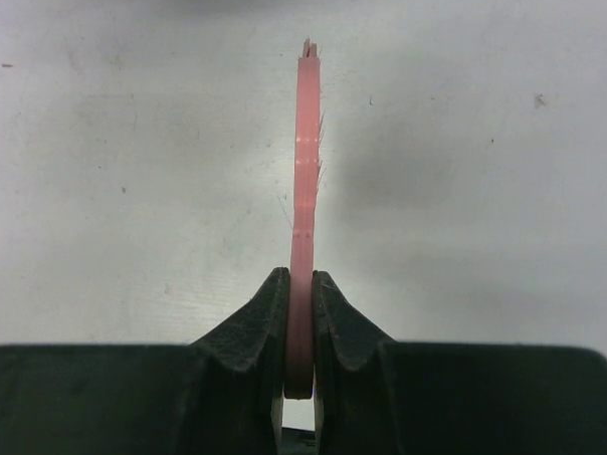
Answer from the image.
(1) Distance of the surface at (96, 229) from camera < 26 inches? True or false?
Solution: True.
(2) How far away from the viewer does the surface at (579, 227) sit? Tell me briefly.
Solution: Estimated at 13.1 inches.
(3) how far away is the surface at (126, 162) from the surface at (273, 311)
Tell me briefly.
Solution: About 13.9 inches, straight-line.
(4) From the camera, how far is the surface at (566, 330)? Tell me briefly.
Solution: Depth: 13.3 inches.
